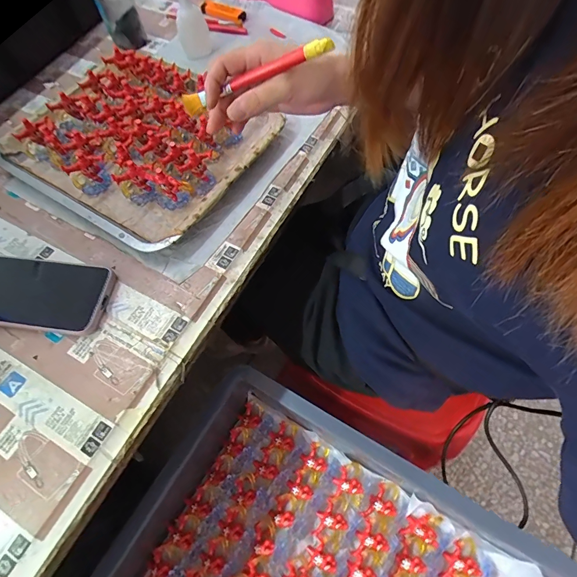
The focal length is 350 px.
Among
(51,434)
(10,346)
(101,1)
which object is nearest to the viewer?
(51,434)

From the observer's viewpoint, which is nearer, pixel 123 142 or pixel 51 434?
pixel 51 434

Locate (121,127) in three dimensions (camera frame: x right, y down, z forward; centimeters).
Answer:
(-19.7, -18.9, 41.8)

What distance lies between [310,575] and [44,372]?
38.9 cm

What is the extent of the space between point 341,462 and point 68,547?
316 millimetres

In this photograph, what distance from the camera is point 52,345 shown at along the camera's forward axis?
340mm

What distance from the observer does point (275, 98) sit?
30.1 cm

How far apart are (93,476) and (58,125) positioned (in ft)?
1.344

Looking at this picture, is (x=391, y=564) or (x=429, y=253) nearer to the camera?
(x=429, y=253)

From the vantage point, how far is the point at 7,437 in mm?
301

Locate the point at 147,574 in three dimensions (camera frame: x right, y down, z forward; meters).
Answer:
(-0.179, 0.362, 0.430)

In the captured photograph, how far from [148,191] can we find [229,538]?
1.451 ft

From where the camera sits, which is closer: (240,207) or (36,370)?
(36,370)

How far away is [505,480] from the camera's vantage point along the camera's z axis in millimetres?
915

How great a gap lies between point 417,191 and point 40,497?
1.302 feet

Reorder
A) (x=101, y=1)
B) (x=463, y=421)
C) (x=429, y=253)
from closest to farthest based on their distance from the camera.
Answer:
(x=429, y=253)
(x=463, y=421)
(x=101, y=1)

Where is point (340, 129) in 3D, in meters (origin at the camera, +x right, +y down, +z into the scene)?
(0.069, -0.212, 0.474)

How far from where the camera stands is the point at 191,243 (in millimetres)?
388

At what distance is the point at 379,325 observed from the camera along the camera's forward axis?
376 millimetres

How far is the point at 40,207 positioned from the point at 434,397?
0.513m

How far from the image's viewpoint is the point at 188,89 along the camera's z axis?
0.483m

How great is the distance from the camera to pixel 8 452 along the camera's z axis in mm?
296

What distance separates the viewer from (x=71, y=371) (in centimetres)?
32.8
